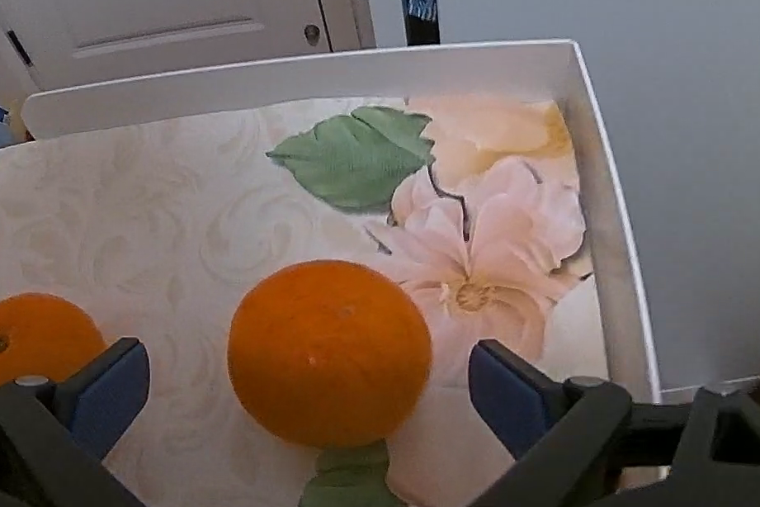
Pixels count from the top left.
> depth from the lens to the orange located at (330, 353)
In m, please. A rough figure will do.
0.16
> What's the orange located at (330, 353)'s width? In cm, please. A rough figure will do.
6
